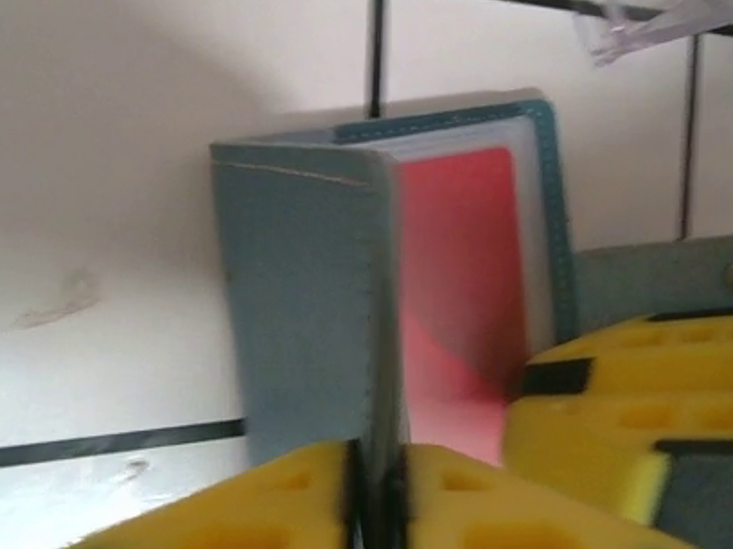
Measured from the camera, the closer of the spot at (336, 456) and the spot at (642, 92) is the spot at (336, 456).
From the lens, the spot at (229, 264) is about 146 mm away.
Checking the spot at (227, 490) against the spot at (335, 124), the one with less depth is the spot at (227, 490).
